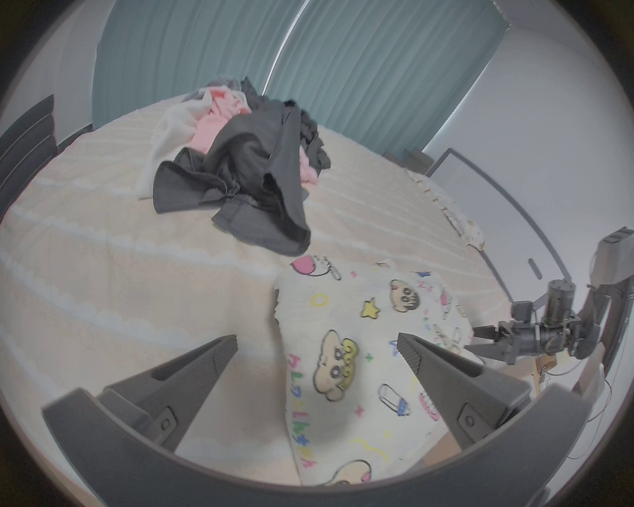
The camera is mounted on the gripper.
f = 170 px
Which object has the greater depth, the surface at (271, 360) or the surface at (260, 243)?

The surface at (260, 243)

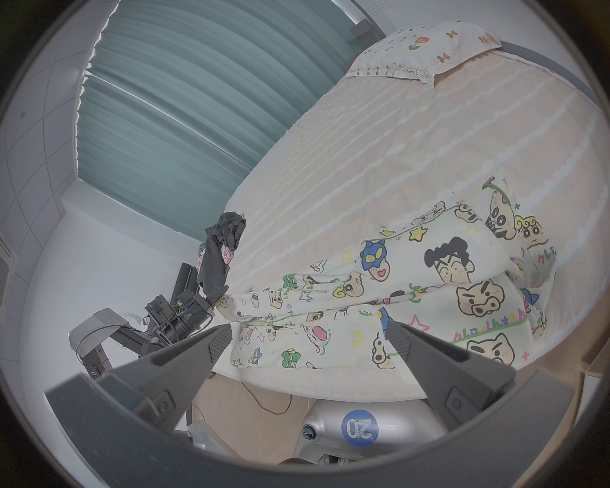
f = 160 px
Which object has the greater depth, the surface at (231, 179) or the surface at (428, 323)?

The surface at (231, 179)

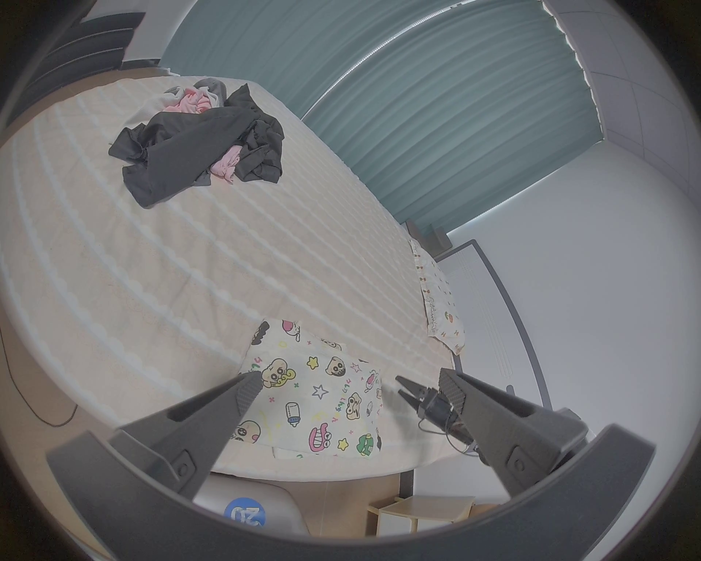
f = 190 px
Which object has the greater depth, the surface at (491, 182) or the surface at (298, 345)?

The surface at (491, 182)

